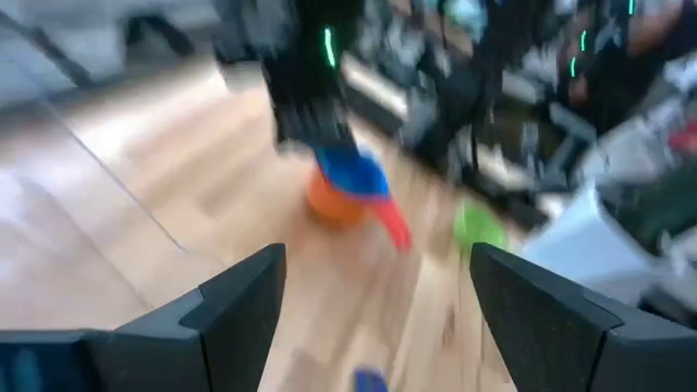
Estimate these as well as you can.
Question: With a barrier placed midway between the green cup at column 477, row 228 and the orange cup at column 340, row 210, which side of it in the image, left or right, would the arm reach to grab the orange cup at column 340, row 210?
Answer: left

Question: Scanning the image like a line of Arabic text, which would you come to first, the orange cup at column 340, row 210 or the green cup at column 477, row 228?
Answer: the green cup

